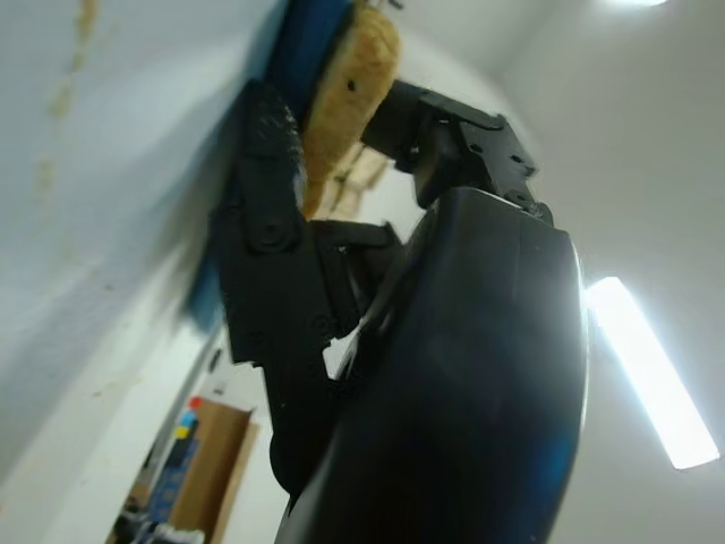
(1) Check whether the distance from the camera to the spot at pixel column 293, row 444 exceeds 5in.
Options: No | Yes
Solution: No
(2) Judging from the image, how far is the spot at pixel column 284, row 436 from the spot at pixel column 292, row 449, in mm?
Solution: 3mm
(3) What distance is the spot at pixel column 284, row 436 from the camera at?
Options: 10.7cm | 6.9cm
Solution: 6.9cm
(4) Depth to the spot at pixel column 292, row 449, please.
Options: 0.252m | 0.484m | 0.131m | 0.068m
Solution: 0.068m
